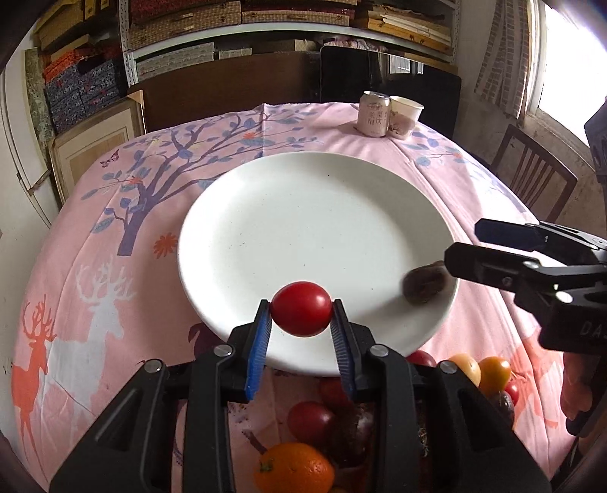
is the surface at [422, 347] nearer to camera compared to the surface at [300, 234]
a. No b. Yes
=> b. Yes
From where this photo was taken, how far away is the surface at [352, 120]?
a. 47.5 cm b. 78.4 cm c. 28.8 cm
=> a. 47.5 cm
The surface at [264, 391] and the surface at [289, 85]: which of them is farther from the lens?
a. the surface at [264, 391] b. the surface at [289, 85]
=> b. the surface at [289, 85]
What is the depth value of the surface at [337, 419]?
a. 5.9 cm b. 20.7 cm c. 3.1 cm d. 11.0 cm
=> d. 11.0 cm
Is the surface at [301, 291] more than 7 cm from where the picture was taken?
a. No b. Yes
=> b. Yes
